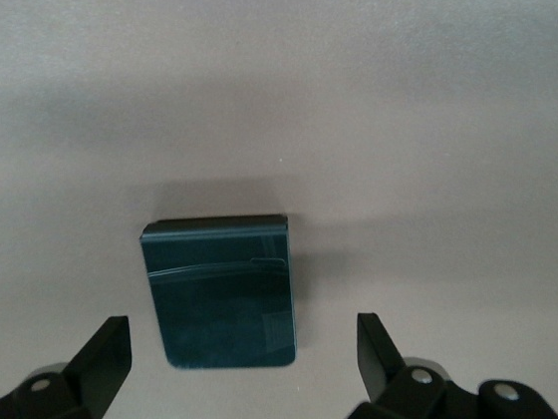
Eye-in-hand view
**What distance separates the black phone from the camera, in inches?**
Depth: 7 in.

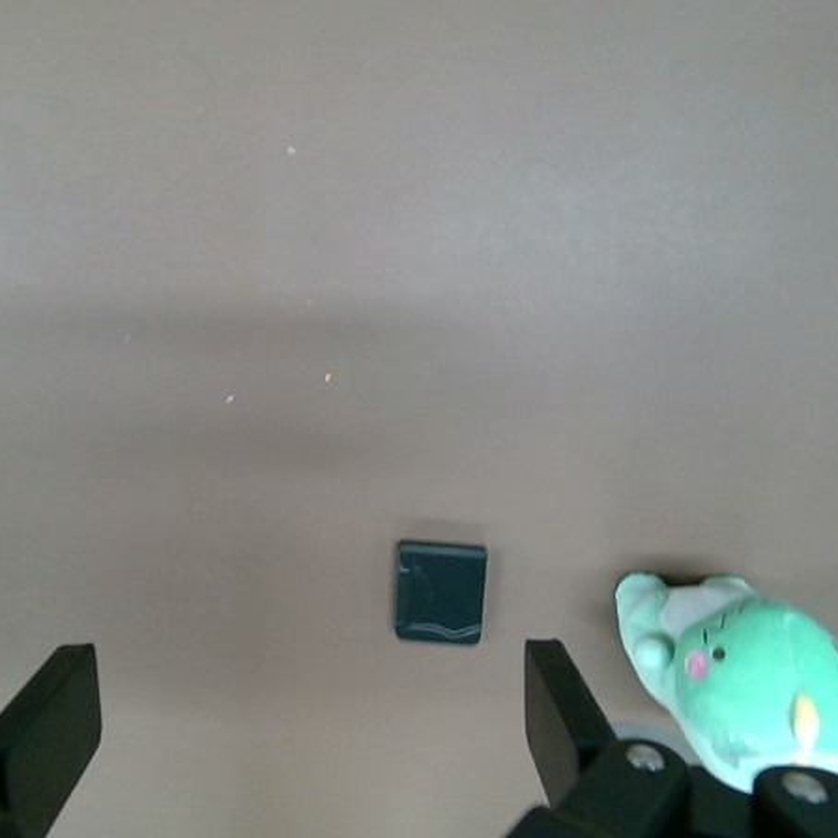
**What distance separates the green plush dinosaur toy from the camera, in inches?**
Depth: 17 in.

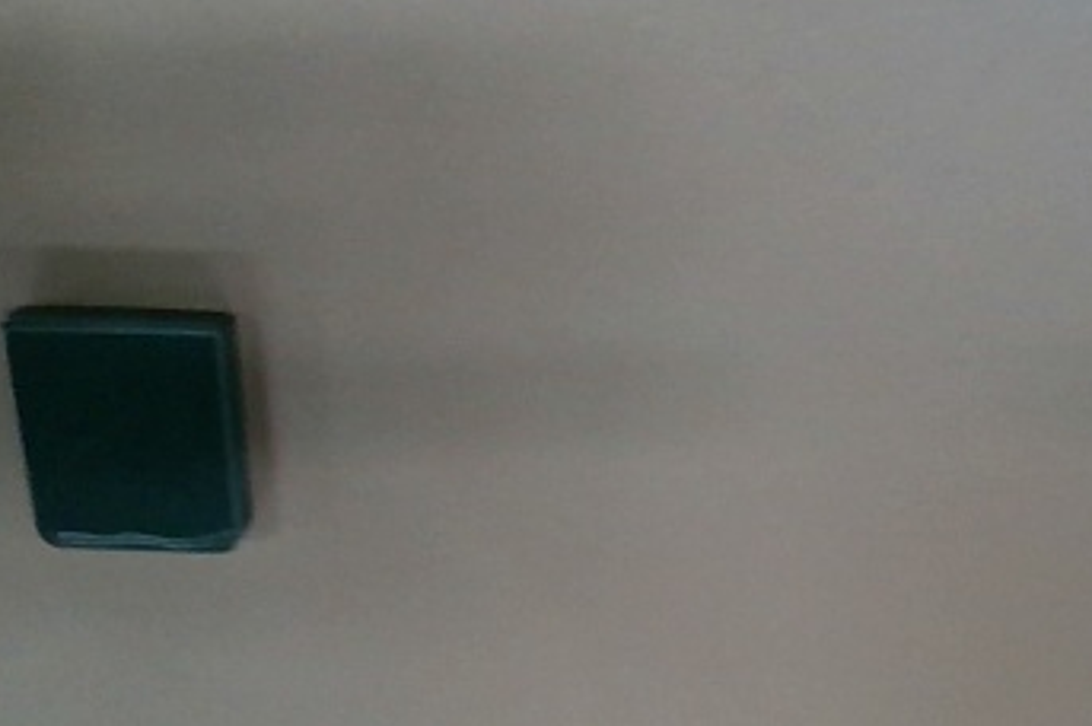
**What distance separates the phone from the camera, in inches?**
Depth: 16 in.

